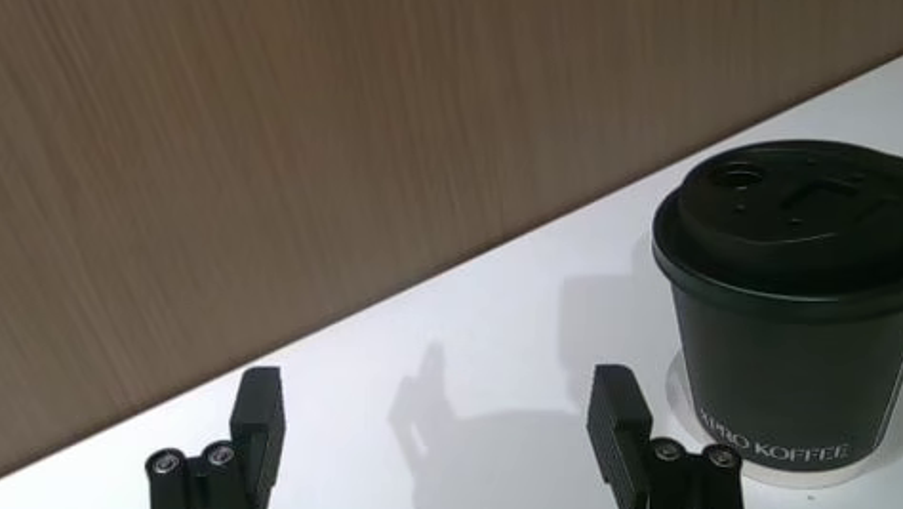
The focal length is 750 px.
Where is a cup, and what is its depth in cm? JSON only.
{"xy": [802, 300], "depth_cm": 21.6}
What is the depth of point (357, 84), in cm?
38.0
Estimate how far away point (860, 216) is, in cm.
22.6
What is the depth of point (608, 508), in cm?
28.8
